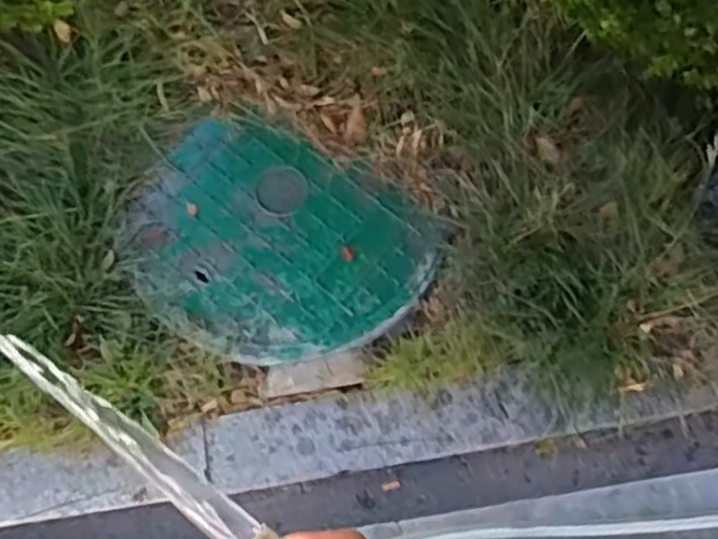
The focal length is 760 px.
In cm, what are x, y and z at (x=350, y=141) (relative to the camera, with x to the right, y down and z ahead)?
(-1.8, -27.0, 160.5)

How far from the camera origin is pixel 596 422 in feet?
4.80

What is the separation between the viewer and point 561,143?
153.3 cm

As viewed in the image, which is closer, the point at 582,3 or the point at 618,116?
the point at 582,3

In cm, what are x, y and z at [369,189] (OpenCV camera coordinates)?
(2.2, -16.3, 155.4)

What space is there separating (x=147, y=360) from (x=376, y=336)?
0.44 m

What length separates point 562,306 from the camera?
140.6 centimetres

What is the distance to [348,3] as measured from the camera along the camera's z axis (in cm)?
155.8

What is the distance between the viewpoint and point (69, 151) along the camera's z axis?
5.123 ft

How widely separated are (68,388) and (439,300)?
100.0 centimetres

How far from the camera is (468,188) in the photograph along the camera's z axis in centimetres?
148.6

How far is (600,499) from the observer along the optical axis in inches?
56.52

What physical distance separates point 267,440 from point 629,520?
69.8 cm

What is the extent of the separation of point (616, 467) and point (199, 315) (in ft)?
2.82

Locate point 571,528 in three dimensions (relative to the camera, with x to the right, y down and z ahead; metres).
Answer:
(0.395, 0.482, 1.418)

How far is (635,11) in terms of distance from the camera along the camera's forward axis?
135.0cm

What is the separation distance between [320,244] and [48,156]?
23.11 inches

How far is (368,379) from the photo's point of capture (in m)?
1.46

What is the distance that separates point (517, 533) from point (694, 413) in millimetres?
420
